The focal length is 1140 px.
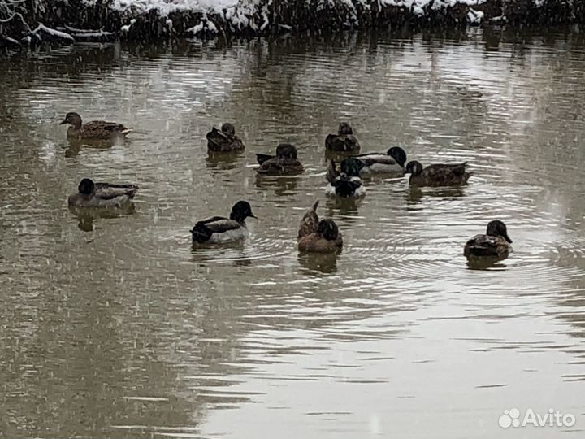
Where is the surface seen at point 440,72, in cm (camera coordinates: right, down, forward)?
(301, -298, 2325)

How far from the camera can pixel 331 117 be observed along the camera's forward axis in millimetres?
18125

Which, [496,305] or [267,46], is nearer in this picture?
[496,305]

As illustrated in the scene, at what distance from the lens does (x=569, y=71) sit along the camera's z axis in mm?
24016

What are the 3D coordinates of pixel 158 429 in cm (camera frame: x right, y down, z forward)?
(-82, 129, 703)

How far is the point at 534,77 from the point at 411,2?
11.3 m

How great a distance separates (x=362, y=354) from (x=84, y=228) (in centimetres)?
451

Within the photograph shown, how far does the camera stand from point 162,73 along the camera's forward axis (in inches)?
901

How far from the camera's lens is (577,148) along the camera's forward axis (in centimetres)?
1573

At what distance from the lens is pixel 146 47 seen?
27.8m

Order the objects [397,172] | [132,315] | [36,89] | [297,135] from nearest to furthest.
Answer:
[132,315] < [397,172] < [297,135] < [36,89]

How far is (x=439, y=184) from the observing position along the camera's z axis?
44.2 ft

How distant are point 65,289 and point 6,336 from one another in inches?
45.4

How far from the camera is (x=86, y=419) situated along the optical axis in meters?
7.17

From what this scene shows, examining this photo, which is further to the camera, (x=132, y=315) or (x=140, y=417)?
(x=132, y=315)

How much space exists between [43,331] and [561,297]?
4213 mm

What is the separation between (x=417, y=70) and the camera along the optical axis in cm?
2352

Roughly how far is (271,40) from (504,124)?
44.7 ft

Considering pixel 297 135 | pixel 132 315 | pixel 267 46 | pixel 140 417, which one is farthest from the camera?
pixel 267 46

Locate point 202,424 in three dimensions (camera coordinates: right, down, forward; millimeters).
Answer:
(-558, 1274, 7109)

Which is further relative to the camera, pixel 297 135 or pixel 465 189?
pixel 297 135

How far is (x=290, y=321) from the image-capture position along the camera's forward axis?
350 inches

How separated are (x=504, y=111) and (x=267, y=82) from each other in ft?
17.4
